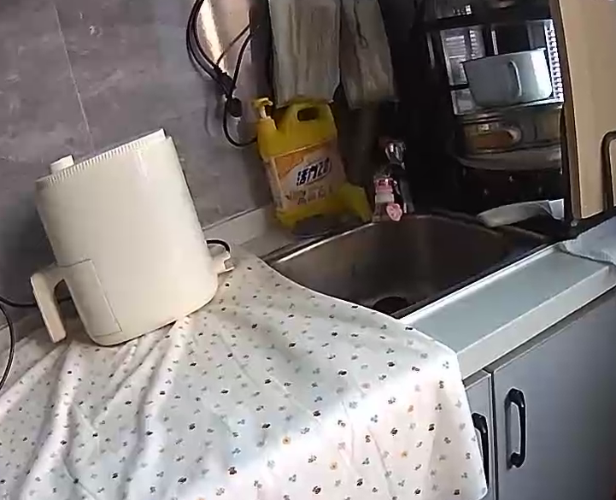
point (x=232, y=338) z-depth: 62 cm
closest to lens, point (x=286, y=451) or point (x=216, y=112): Point (x=286, y=451)
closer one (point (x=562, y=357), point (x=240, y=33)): Point (x=562, y=357)
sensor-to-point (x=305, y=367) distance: 51 cm
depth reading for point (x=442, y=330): 53 cm
